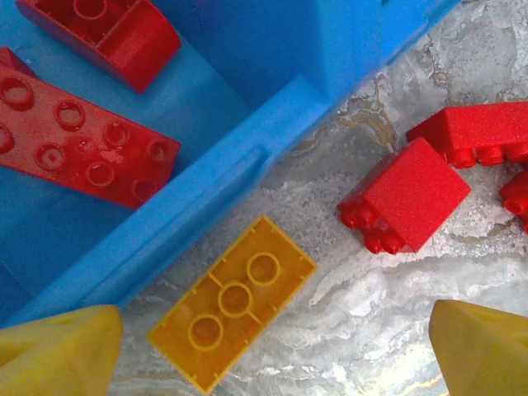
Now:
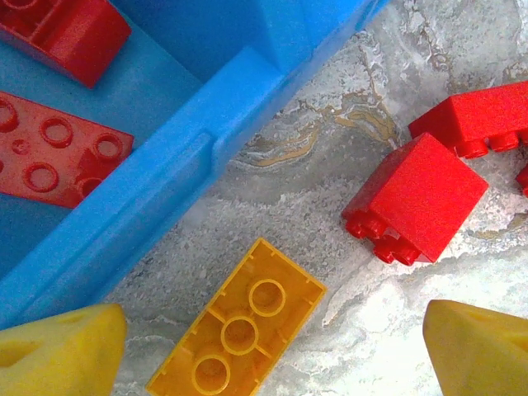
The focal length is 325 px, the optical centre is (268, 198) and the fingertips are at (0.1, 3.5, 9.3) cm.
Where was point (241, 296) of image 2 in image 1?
[240, 267]
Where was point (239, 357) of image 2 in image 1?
[232, 320]
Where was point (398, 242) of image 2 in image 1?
[385, 233]
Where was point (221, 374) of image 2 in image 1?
[215, 335]
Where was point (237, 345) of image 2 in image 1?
[231, 309]
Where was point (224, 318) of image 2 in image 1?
[223, 283]
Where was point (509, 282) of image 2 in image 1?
[484, 285]
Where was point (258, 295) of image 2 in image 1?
[255, 268]
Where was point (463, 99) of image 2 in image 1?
[457, 112]
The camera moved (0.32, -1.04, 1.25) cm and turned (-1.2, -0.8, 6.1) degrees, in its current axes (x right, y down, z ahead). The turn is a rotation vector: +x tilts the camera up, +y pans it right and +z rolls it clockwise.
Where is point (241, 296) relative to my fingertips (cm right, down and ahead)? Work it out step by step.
In image 1: (240, 267)
Lens distortion: small
Without the rotation = (240, 267) rotated by (1.2, 0.8, -6.1) degrees = (252, 262)
Disparity in y = 262 - 296 = -34 px
Pixels from centre = 262 - 198 = 64 px
Depth = (focal length * move down - pixels from centre * move ahead) / disparity = (325 * (-1.04) - 64 * 1.25) / (-34) = (-338 - 80) / (-34) = -418 / (-34) = 12.3 cm
Right of the camera = (x - centre x) * depth / focal length = (241 - 268) * 12.3 / 325 = -1.0 cm
Down from the camera = (y - centre y) * depth / focal length = (296 - 198) * 12.3 / 325 = 3.7 cm
Offset = (right, down, depth) - fingertips = (-1.0, 3.7, 12.3) - (0.1, 3.5, 9.3) = (-1.1, 0.2, 3.0) cm
Between the fingers? no
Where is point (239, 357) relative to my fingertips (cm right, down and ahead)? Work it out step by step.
In image 1: (232, 320)
Lens distortion: small
Without the rotation = (232, 320) rotated by (1.2, 0.8, -6.1) degrees = (250, 315)
Disparity in y = 315 - 357 = -42 px
Pixels from centre = 315 - 198 = 117 px
Depth = (focal length * move down - pixels from centre * move ahead) / disparity = (325 * (-1.04) - 117 * 1.25) / (-42) = (-338 - 146.25) / (-42) = -484.25 / (-42) = 11.5 cm
Right of the camera = (x - centre x) * depth / focal length = (239 - 268) * 11.5 / 325 = -1.0 cm
Down from the camera = (y - centre y) * depth / focal length = (357 - 198) * 11.5 / 325 = 5.6 cm
Offset = (right, down, depth) - fingertips = (-1.0, 5.6, 11.5) - (0.1, 3.5, 9.3) = (-1.1, 2.1, 2.2) cm
Between the fingers? no
